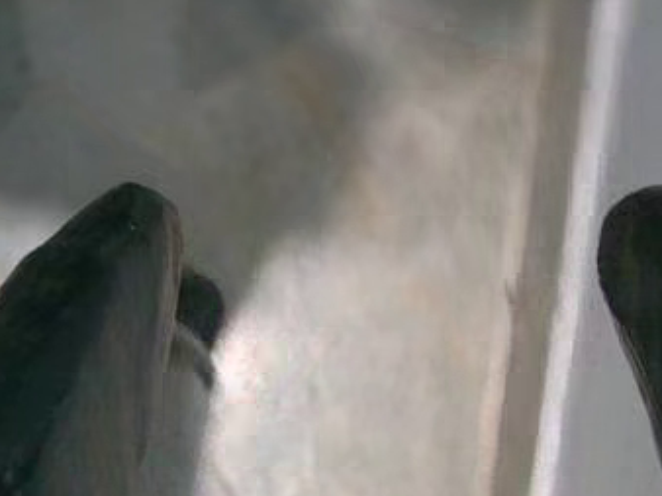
Operator: Which is more close to camera, the spot at pixel <286, 197> or the spot at pixel <91, 234>?
Robot: The spot at pixel <91, 234>.
Operator: Could you work out the distance between the spot at pixel <245, 475> and the spot at pixel <306, 112>?
Robot: Approximately 29.8 cm.
Operator: i need the depth for the spot at pixel <512, 30>
Robot: Approximately 63.0 cm.
Operator: does the camera sit more than 46 cm from the spot at pixel <306, 112>
Robot: Yes.
